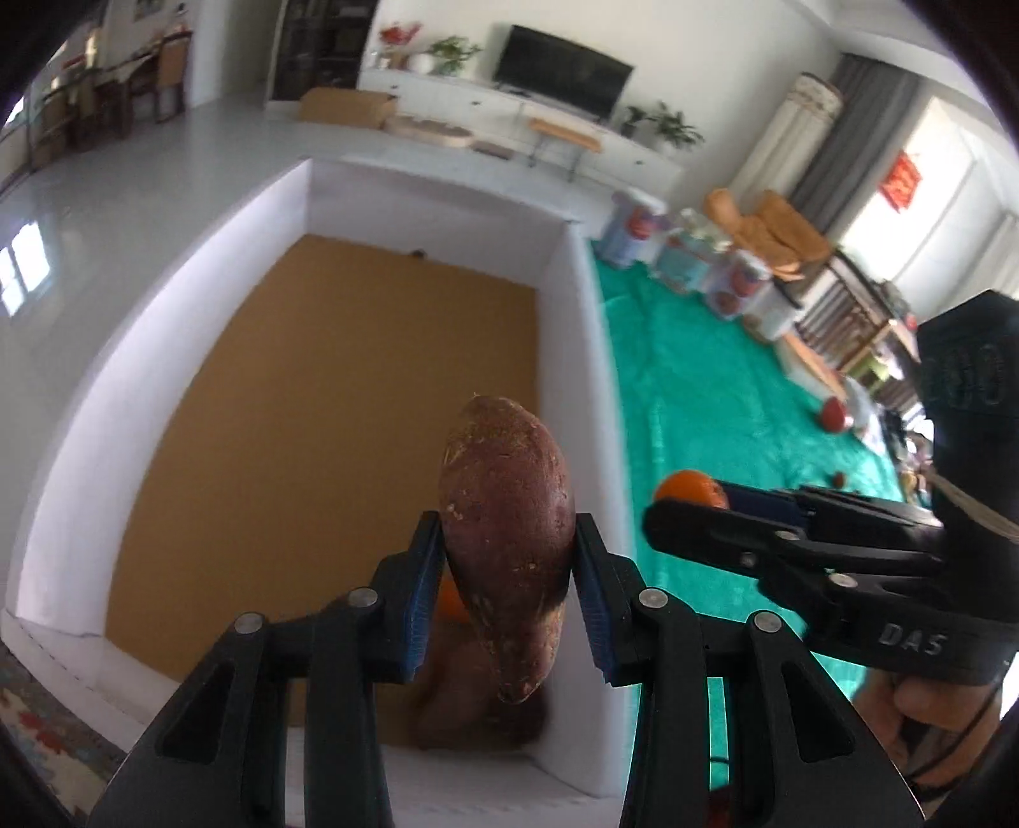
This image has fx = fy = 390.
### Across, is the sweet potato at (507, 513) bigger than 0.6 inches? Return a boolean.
True

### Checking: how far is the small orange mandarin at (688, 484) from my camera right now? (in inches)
~5.4 inches.

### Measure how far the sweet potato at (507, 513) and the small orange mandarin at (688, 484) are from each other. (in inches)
~3.1 inches.

